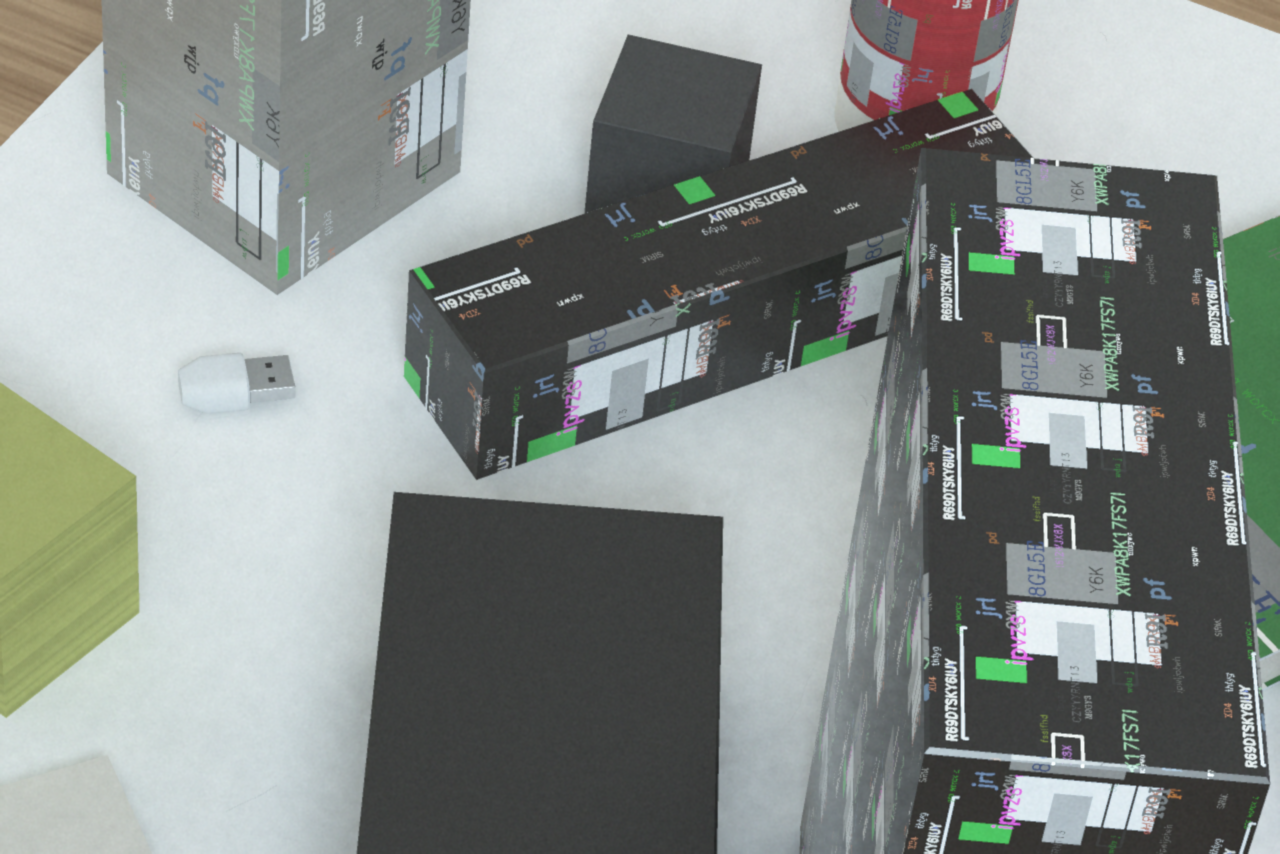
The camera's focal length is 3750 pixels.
1. So how far away from us is the plug at (234, 382) in this picture? Give it in centimetres.
96.3 cm.
2. Roughly how far is the plug at (234, 382) from the block at (669, 119) in the actual scene? Give it in centimetres.
13.9 cm.
3. Of the two, the block at (669, 119) and the box at (1048, 533), which is closest to the camera?
The box.
4. Camera-to-spot at pixel (517, 710) range? Give it in centimetres.
83.2 cm.
